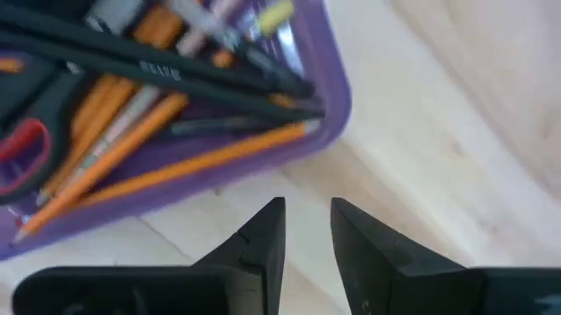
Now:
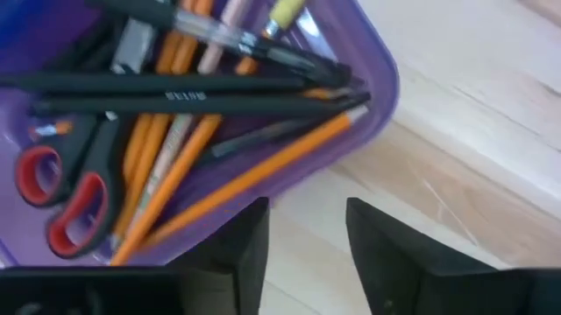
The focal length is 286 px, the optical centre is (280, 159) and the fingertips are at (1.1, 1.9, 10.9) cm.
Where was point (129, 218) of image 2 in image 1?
[65, 177]
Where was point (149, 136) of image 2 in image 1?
[107, 101]
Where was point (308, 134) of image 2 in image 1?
[266, 134]
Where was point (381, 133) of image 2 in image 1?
[328, 147]
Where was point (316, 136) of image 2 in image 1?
[272, 137]
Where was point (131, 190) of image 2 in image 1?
[76, 148]
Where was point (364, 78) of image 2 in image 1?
[323, 97]
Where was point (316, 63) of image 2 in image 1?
[286, 74]
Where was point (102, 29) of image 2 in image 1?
out of view
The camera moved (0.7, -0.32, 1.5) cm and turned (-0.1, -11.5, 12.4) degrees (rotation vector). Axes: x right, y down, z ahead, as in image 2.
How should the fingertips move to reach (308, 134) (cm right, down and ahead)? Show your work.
In image 1: (266, 134)
Lens distortion: small
Without the rotation = (266, 134) rotated by (0.1, 11.5, -12.4) degrees = (318, 131)
Shift in x = 318 - 308 = 10 px
Pixels from centre = 318 - 280 = 38 px
Depth = (focal length * move right - pixels from centre * move ahead) / shift = (286 * 0.7 - 38 * 1.5) / 10 = (200.2 - 57) / 10 = 143.2 / 10 = 14.3 cm
Right of the camera = (x - centre x) * depth / focal length = (308 - 280) * 14.3 / 286 = 1.4 cm
Down from the camera = (y - centre y) * depth / focal length = (134 - 159) * 14.3 / 286 = -1.2 cm
Offset = (right, down, depth) - fingertips = (1.4, -1.2, 14.3) - (1.1, 1.9, 10.9) = (0.3, -3.1, 3.4) cm
Between the fingers? no
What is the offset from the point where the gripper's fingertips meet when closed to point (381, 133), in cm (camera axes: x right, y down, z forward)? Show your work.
In image 1: (328, 147)
Lens distortion: small
Without the rotation = (328, 147) rotated by (0.1, 11.5, -12.4) degrees = (385, 129)
Shift in x = 385 - 381 = 4 px, too small to triangulate
Depth ≈ 15.6 cm
Right of the camera = (x - centre x) * depth / focal length = (381 - 280) * 15.6 / 286 = 5.5 cm
Down from the camera = (y - centre y) * depth / focal length = (133 - 159) * 15.6 / 286 = -1.4 cm
Offset = (right, down, depth) - fingertips = (5.5, -1.4, 15.6) - (1.1, 1.9, 10.9) = (4.4, -3.3, 4.7) cm
Between the fingers? no
